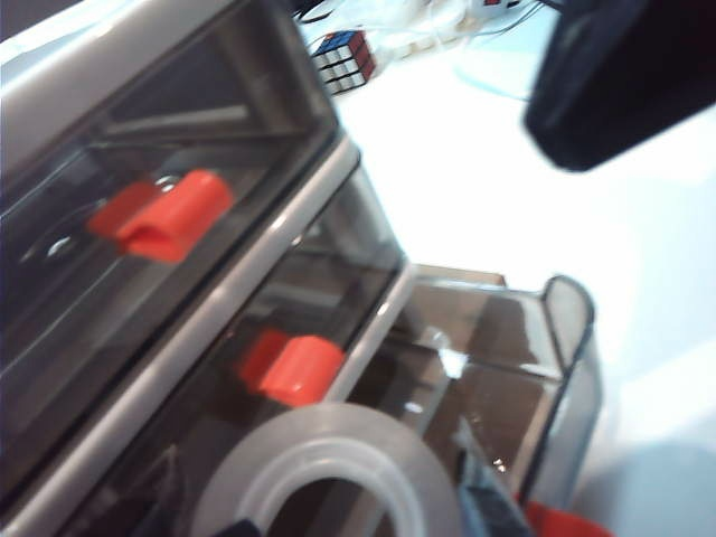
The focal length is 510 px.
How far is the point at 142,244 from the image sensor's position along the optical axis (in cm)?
10.6

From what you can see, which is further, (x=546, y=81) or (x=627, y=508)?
(x=627, y=508)

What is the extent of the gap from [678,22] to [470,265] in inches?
11.80

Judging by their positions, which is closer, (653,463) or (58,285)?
(58,285)

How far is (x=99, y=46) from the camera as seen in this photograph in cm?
9.8

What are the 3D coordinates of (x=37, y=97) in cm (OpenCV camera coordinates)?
(-5.9, -3.1, 9.2)

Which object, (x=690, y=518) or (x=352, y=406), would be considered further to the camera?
(x=690, y=518)

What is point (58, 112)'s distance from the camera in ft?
0.308

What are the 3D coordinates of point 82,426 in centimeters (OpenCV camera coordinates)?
(-5.9, 3.2, 10.5)

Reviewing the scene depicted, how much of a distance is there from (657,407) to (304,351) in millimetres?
203

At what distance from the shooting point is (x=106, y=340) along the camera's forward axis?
108 millimetres

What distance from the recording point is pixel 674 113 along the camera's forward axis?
0.241 ft

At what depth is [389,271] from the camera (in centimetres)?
17.2

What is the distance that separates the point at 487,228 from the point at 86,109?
322 millimetres

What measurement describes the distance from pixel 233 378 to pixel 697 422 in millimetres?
217

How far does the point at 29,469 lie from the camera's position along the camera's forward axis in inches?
3.89

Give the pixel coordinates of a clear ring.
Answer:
(326, 430)

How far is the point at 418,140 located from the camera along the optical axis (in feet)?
1.716
